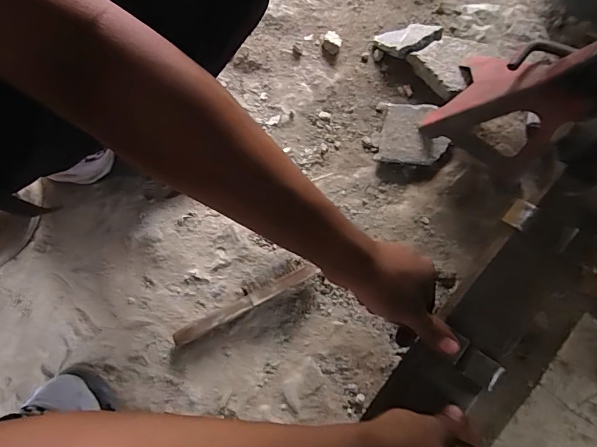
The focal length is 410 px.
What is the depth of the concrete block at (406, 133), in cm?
68.9
